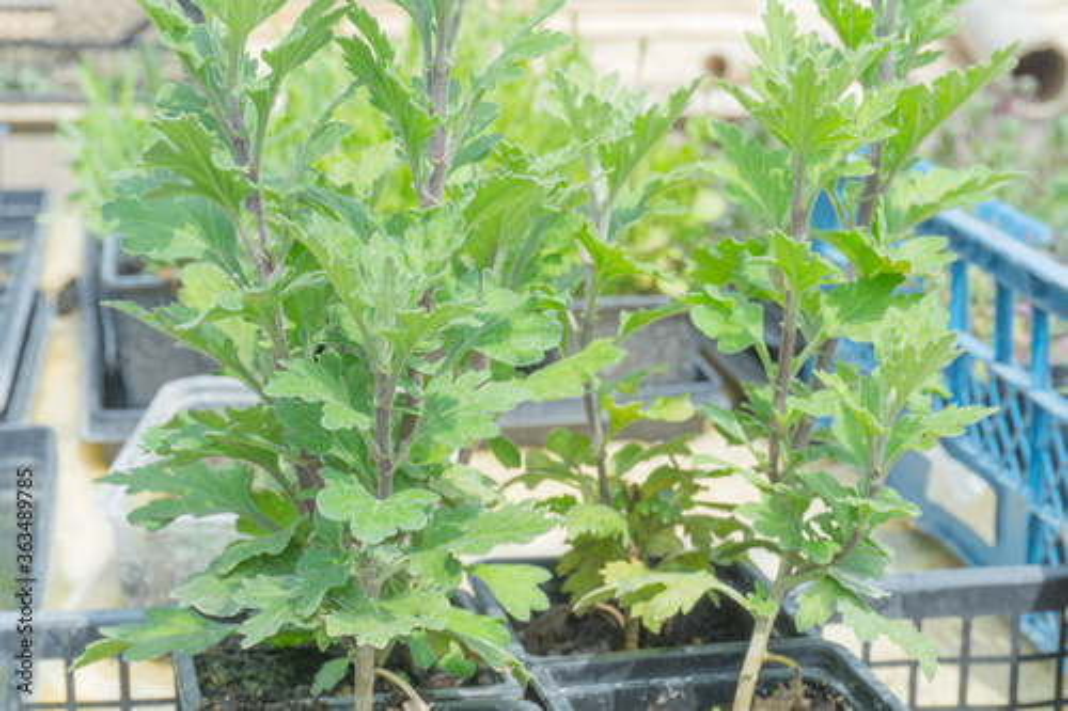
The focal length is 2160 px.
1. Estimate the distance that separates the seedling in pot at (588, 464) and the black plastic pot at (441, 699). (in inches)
~4.3 in
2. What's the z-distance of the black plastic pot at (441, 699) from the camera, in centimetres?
61.4 cm from the camera.
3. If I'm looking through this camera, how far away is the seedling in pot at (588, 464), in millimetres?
690 mm or so.
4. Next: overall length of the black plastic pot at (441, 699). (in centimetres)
It's about 10.4 cm long.
